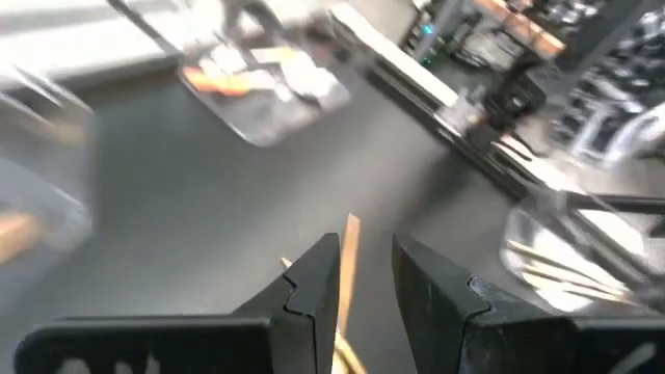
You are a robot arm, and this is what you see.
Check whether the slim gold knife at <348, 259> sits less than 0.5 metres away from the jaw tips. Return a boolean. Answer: true
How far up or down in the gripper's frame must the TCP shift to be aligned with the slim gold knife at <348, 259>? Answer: down: 0.133 metres
